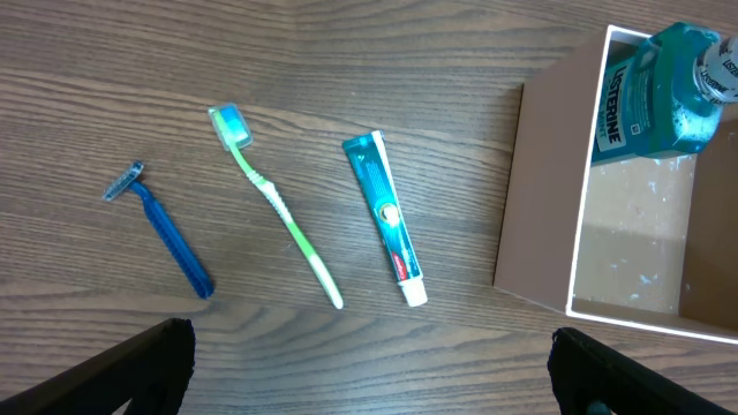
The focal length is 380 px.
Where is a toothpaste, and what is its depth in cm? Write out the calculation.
Pixel: (364, 148)
Edge pixels: (361, 137), (417, 305)
Apparent size = √((417 − 361)² + (305 − 137)²) = 177 px
Physical size ≈ 14.3 cm
Distance from the camera = focal length × physical size / apparent size = 380 × 14.3 / 177 = 30.7 cm
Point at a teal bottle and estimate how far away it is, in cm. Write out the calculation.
Pixel: (670, 87)
Edge pixels: (664, 30), (664, 157)
Apparent size = 157 − 30 = 127 px
Physical size ≈ 7.5 cm
Distance from the camera = focal length × physical size / apparent size = 380 × 7.5 / 127 = 22.4 cm
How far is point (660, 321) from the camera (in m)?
0.26
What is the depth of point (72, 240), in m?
0.29
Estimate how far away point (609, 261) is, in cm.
33.7
